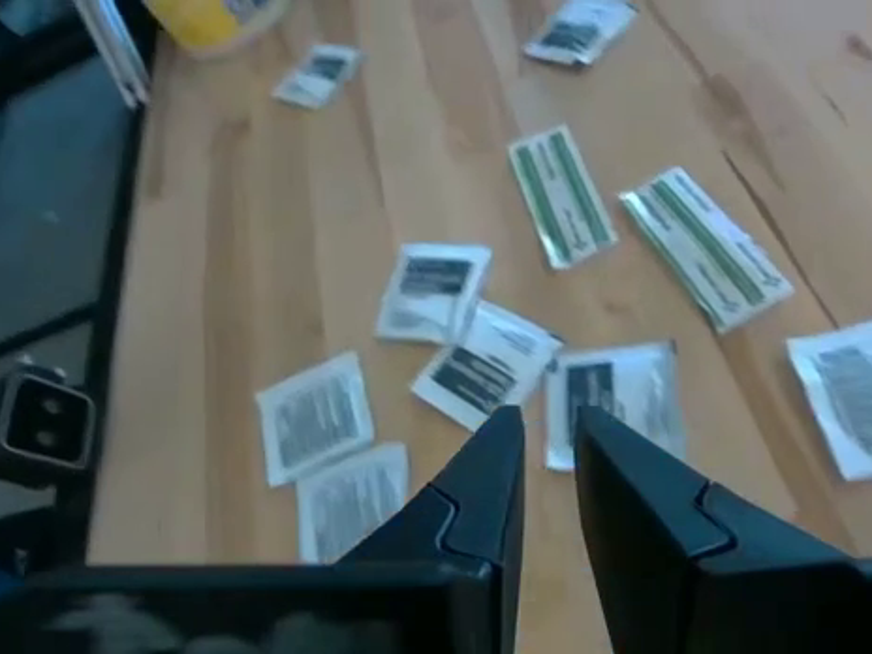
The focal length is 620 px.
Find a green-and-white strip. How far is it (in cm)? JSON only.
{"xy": [562, 196], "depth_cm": 31.5}
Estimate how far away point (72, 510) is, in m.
0.31
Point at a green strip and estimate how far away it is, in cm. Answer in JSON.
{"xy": [700, 232], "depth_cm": 27.9}
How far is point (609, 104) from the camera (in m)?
0.34
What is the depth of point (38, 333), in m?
1.73
